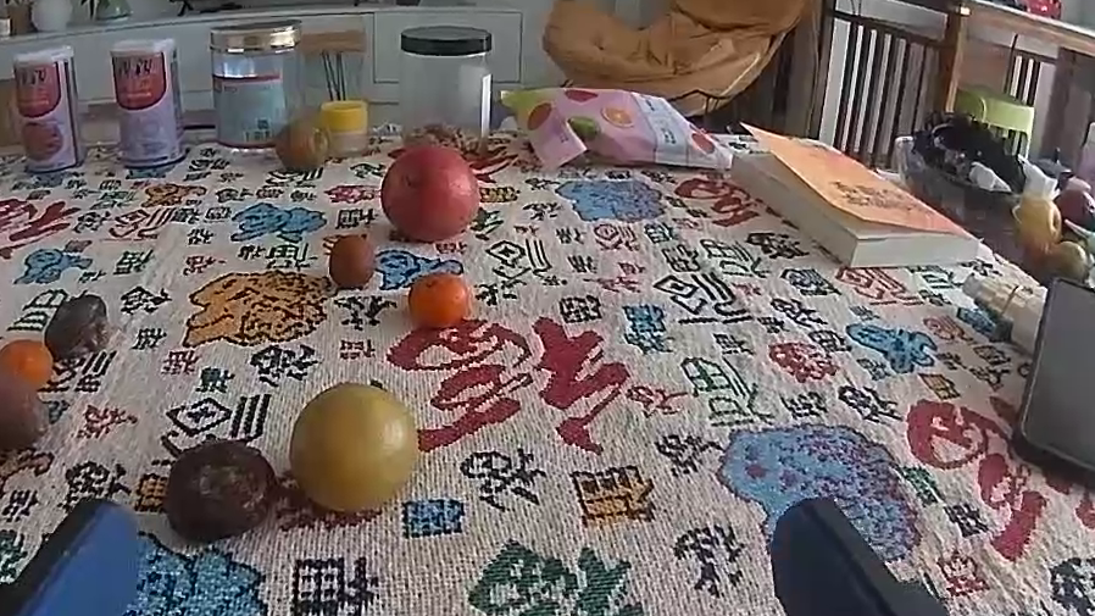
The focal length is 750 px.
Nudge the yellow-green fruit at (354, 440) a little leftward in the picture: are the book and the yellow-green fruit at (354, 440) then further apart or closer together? Further apart
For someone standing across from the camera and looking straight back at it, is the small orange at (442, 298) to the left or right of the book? Right
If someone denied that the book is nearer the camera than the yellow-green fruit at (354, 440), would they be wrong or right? Right
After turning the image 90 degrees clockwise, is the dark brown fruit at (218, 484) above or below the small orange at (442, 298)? Above
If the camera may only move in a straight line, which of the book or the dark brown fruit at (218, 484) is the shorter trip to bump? The dark brown fruit
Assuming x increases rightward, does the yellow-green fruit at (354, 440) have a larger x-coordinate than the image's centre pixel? No
